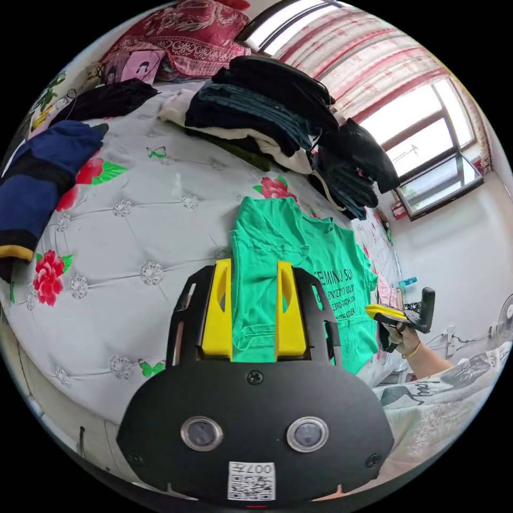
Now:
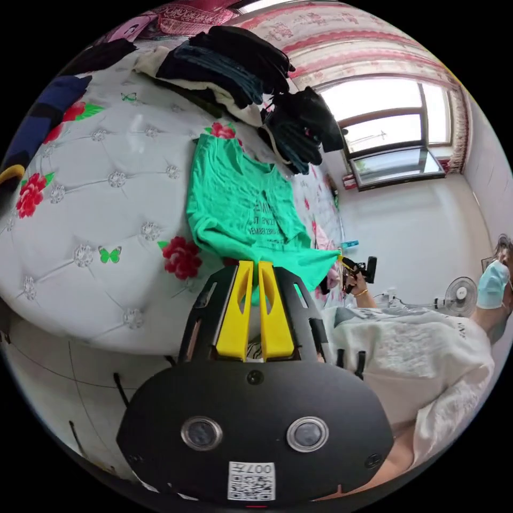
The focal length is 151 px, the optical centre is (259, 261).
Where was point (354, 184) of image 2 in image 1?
[403, 212]
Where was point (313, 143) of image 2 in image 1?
[367, 184]
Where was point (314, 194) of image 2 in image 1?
[370, 236]
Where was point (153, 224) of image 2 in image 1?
hidden
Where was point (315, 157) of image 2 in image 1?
[370, 199]
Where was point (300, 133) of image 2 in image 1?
[354, 175]
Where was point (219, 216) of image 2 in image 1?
hidden
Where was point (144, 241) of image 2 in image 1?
hidden
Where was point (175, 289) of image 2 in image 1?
hidden
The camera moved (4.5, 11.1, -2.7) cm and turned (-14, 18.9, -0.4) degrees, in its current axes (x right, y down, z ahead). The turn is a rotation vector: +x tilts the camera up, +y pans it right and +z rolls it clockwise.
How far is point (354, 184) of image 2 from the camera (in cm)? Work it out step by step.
Same point in image 1: (403, 212)
Lens distortion: too large to triangulate
Estimated depth ≈ 184.4 cm
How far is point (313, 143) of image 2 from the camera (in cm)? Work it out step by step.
Same point in image 1: (367, 184)
Lens distortion: too large to triangulate
Estimated depth ≈ 60.5 cm
